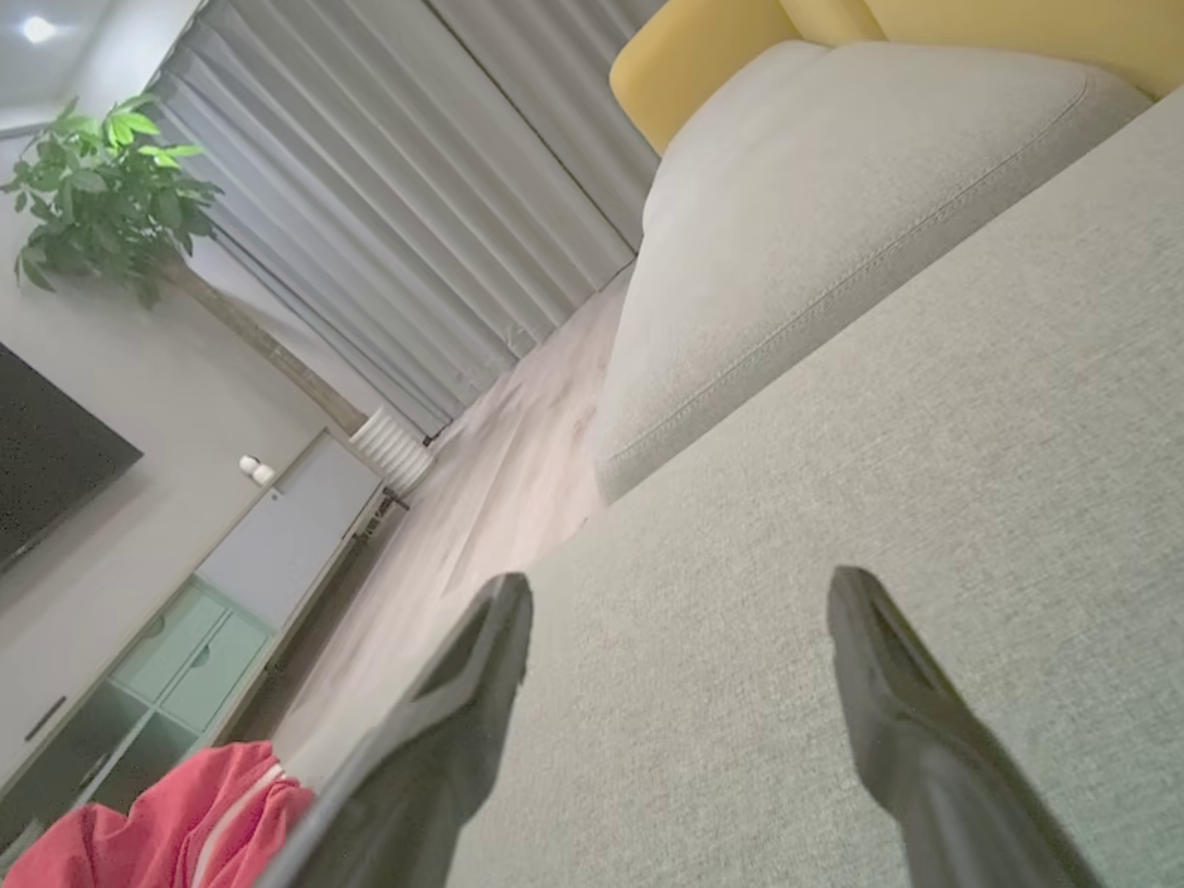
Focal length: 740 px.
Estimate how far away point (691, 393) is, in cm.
66.4
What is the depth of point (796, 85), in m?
1.296
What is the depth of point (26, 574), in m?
2.241
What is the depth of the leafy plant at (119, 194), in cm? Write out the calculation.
Physical size ≈ 79.3 cm
Endpoints: (30, 283), (170, 144)
Apparent size = √((170 − 30)² + (283 − 144)²) = 197 px
Distance = focal length × physical size / apparent size = 740 × 79.3 / 197 = 297.9 cm
